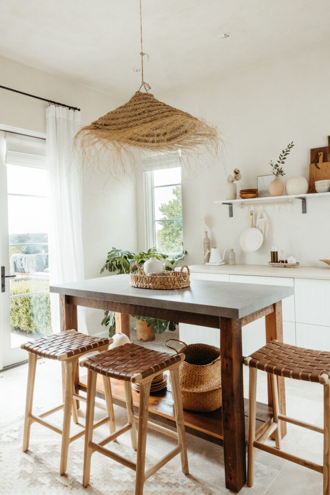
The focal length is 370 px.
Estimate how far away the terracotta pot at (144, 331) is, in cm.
418.0
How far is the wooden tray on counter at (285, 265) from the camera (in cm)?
343.2
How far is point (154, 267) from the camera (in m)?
2.502
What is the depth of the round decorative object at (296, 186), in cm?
336.5
